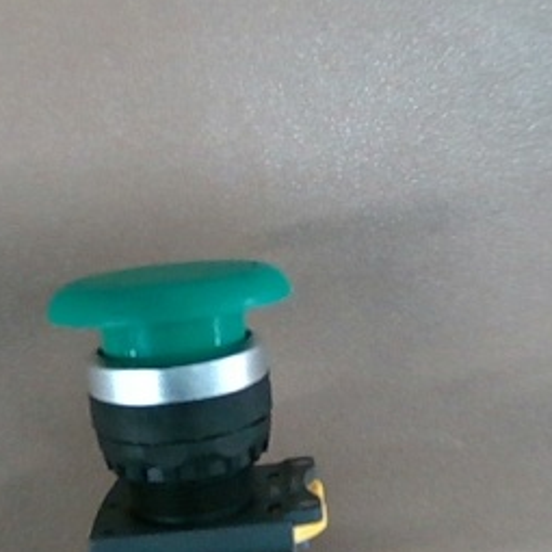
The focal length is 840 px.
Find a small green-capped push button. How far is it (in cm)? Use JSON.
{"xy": [172, 314], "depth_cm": 12.7}
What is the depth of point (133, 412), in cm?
12.8
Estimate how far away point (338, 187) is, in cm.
17.8
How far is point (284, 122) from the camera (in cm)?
17.6
